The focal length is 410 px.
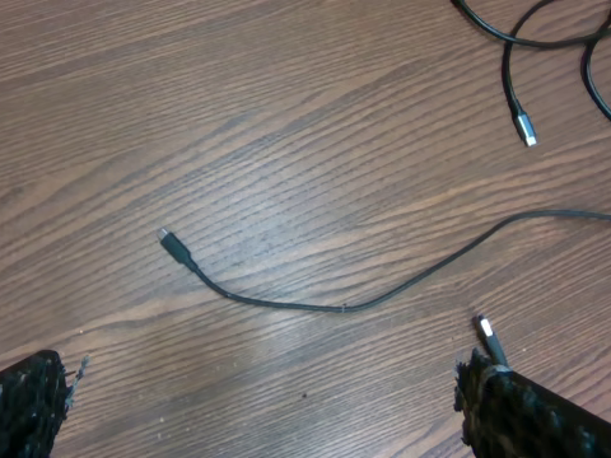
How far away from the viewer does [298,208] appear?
33.8cm

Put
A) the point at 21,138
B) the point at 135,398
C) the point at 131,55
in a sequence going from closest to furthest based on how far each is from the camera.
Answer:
the point at 135,398, the point at 21,138, the point at 131,55

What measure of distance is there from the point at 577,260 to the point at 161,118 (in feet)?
1.215

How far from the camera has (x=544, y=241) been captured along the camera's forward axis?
36.8 cm

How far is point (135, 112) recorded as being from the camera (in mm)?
330

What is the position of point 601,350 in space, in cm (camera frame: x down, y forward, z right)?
(10.0, 35.8, 24.1)

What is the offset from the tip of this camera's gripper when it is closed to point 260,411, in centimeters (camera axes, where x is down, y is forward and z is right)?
(10.1, 20.9, -2.5)

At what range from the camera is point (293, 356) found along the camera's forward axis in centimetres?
31.5

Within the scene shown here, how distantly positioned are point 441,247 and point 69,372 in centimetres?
30.4

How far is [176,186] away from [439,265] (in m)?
0.223

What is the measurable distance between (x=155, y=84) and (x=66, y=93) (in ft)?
0.239

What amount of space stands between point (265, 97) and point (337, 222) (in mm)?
123

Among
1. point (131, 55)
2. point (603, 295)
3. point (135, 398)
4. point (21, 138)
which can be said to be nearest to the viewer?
point (135, 398)

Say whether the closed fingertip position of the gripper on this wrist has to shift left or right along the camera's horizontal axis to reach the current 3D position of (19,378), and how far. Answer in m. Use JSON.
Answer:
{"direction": "left", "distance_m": 0.046}

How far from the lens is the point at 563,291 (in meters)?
0.362

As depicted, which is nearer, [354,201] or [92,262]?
[92,262]

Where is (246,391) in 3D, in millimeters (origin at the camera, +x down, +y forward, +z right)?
(121, 305, -44)

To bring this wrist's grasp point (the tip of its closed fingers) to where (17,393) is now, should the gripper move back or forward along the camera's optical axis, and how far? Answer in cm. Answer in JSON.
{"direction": "back", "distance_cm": 2.1}

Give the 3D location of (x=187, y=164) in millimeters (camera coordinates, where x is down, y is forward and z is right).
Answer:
(-52, 329, -96)

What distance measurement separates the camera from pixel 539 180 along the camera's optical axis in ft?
1.240

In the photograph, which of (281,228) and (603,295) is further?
(603,295)

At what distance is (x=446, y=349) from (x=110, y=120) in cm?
32.7

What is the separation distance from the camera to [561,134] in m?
0.391

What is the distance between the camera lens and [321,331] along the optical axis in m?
0.322

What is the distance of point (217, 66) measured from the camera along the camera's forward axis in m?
0.349

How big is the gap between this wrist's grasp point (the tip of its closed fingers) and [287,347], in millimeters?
228
